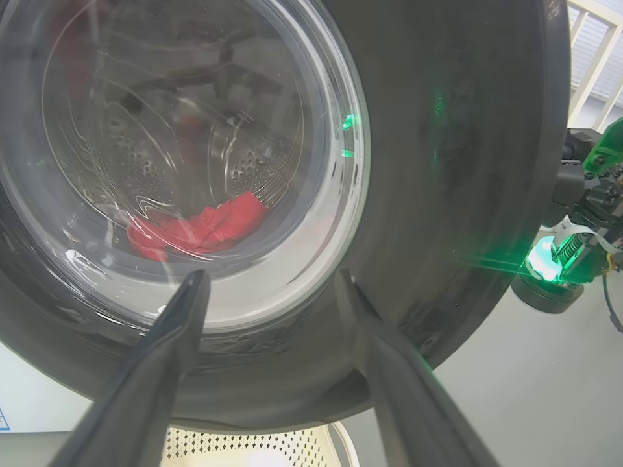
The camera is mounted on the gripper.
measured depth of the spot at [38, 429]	39.3 cm.
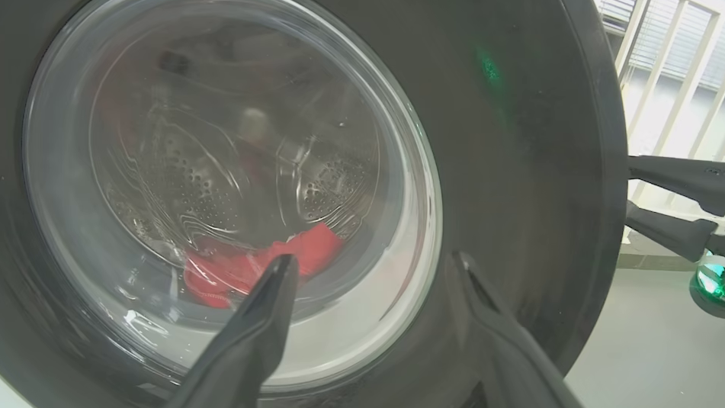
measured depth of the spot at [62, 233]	31.3 cm.
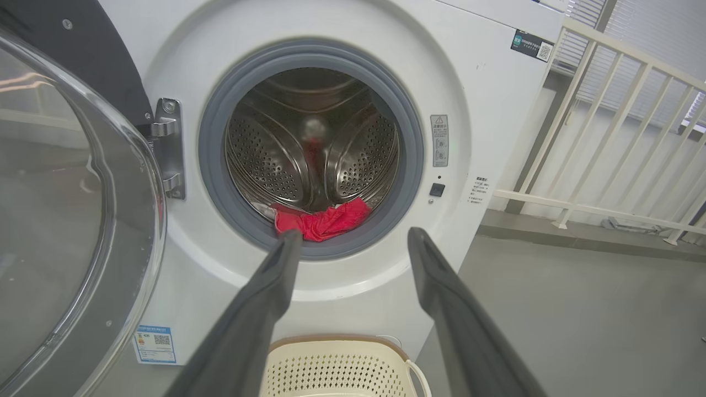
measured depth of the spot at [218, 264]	44.5 cm.
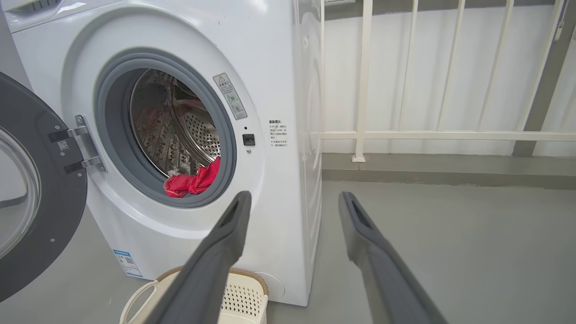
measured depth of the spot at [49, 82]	43.7 cm.
